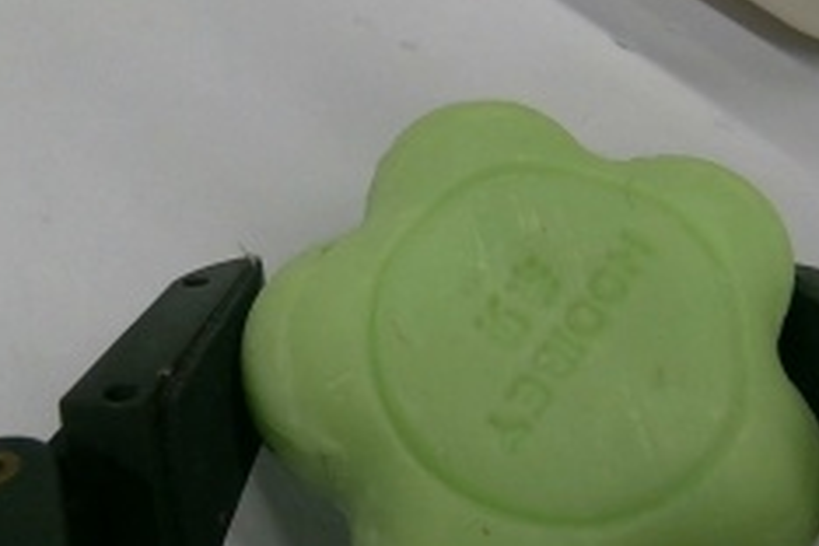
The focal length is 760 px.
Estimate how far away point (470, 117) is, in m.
0.078
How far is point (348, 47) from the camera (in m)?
0.132
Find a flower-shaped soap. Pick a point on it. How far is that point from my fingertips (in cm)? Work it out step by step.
Where the fingertips would meet: at (506, 327), depth: about 11.2 cm
Flower-shaped soap: at (523, 390), depth: about 6.7 cm
Forward = object depth - fingertip depth = 6.7 - 11.2 = -4.5 cm
Right of the fingertips: about -0.2 cm
Down from the fingertips: about 0.3 cm
Straight-line distance = sqrt(forward^2 + right^2 + down^2) = sqrt((-4.5)^2 + (-0.2)^2 + 0.3^2) = 4.5 cm
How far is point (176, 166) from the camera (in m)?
0.122
